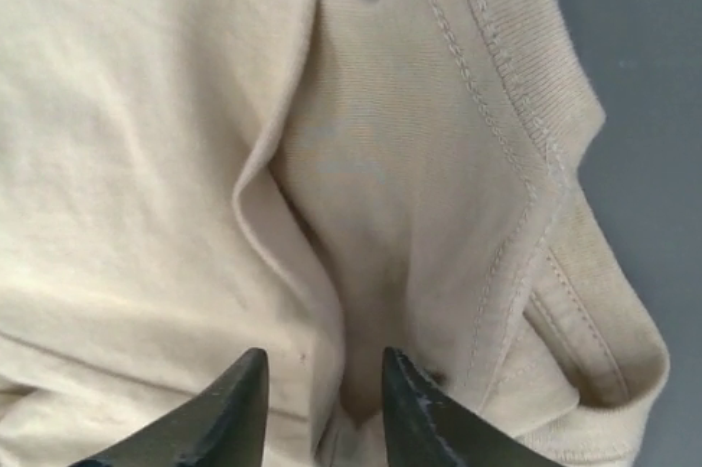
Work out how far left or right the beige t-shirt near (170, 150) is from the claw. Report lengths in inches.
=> 1.6 left
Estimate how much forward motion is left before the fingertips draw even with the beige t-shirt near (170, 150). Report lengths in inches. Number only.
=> 1.7
